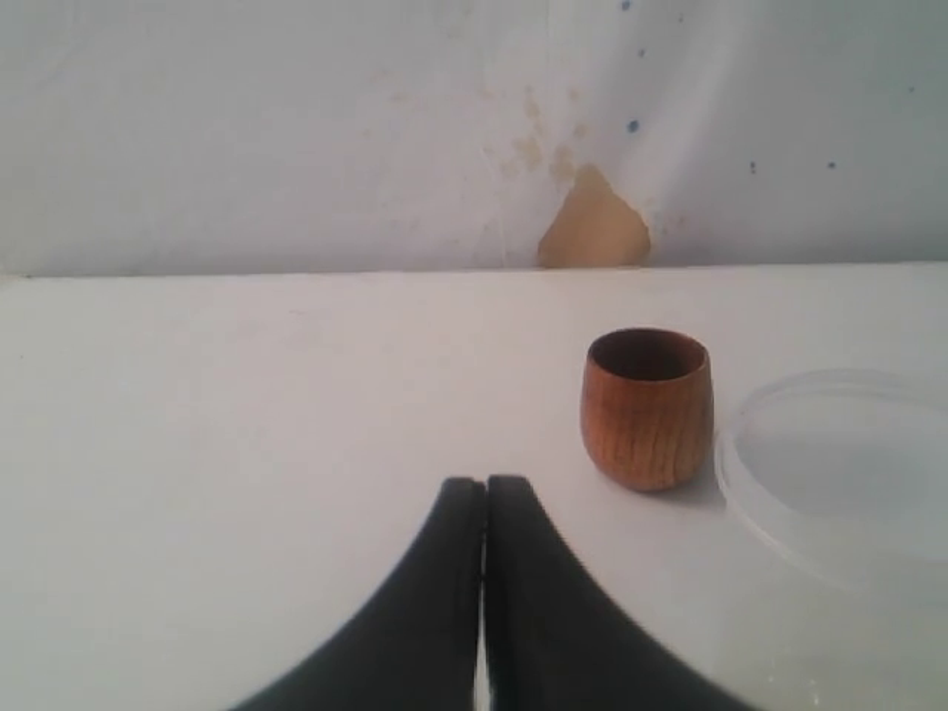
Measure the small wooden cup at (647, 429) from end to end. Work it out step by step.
Real size: about 9.2 cm
Edge pixels: (647, 329), (647, 491)
Size in the image = 491 - 329 = 162 px
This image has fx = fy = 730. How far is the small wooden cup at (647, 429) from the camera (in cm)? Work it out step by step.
Distance = focal length * real size / size in the image = 730 * 9.2 / 162 = 41.5 cm
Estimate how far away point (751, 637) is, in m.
0.33
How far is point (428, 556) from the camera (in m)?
0.09
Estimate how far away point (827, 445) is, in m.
0.44
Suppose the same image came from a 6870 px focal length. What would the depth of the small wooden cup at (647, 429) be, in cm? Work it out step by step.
Distance = focal length * real size / size in the image = 6870 * 9.2 / 162 = 390.1 cm
